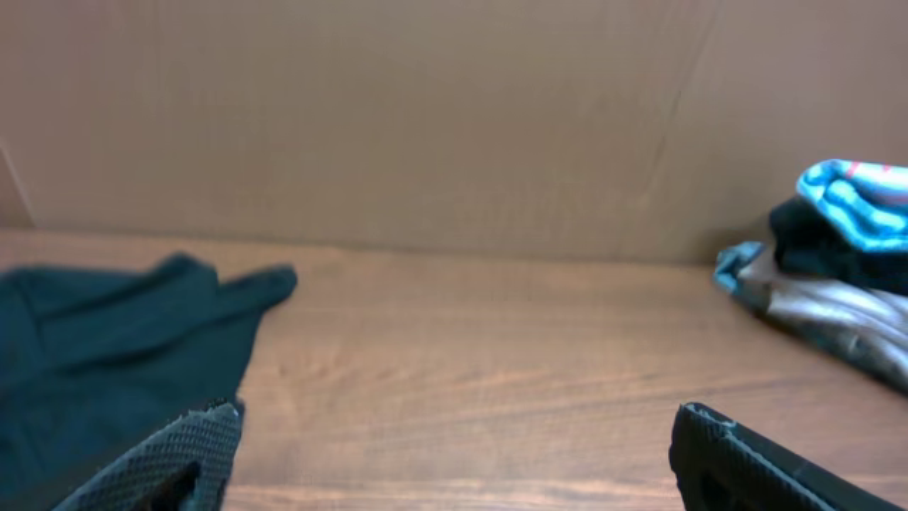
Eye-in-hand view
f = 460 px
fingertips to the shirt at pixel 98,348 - 43.1cm
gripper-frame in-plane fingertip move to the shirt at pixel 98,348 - 30.8cm left and 17.3cm down
